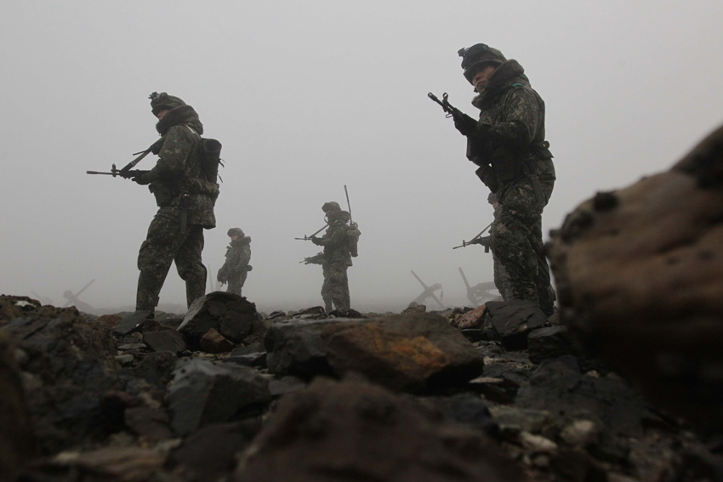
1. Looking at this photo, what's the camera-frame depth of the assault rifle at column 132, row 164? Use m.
Along the camera's viewing axis, the assault rifle at column 132, row 164 is 3.52 metres out.
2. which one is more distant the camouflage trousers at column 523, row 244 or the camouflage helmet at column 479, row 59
As for the camouflage trousers at column 523, row 244 and the camouflage helmet at column 479, row 59, the farther away is the camouflage helmet.
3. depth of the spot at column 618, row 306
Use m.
The spot at column 618, row 306 lies at roughly 0.89 metres from the camera.
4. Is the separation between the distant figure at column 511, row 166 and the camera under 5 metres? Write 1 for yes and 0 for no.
1
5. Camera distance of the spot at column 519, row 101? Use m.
The distance from the camera to the spot at column 519, row 101 comes out to 2.62 metres.
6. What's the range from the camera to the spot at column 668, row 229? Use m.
The spot at column 668, row 229 appears at a camera distance of 0.93 metres.
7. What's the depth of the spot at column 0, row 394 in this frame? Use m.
The spot at column 0, row 394 has a depth from the camera of 0.93 metres.
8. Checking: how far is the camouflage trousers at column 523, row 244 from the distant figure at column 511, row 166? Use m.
The distance of the camouflage trousers at column 523, row 244 from the distant figure at column 511, row 166 is about 0.50 metres.
